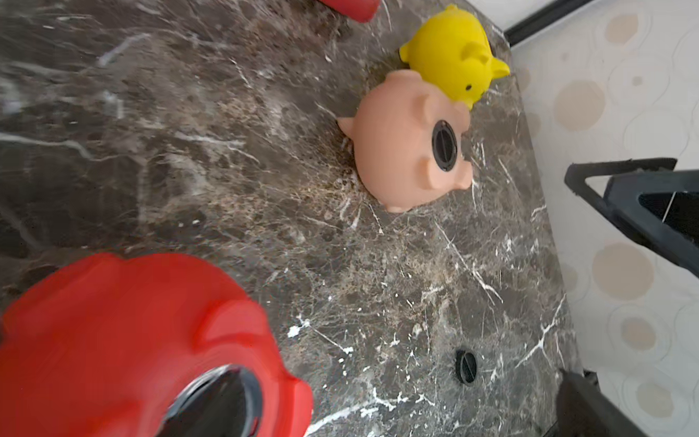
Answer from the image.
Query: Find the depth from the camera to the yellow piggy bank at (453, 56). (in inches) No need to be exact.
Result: 15
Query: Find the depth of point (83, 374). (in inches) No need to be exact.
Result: 5
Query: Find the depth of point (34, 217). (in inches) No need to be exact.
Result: 8
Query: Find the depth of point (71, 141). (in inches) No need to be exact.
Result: 9
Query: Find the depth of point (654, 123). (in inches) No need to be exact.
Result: 23
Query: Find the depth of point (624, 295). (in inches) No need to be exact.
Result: 25
